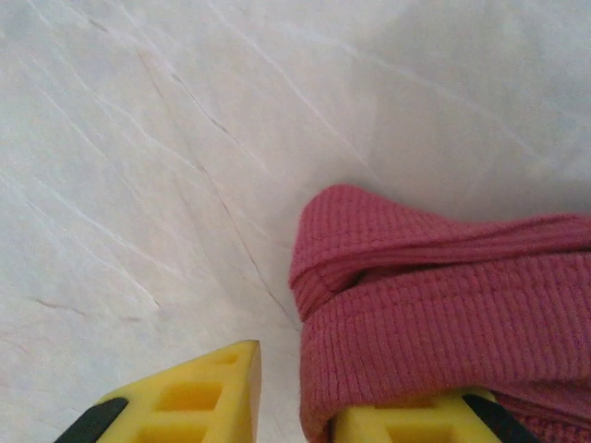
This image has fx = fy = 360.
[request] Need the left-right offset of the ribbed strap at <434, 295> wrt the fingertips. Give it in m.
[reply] right by 0.025 meters
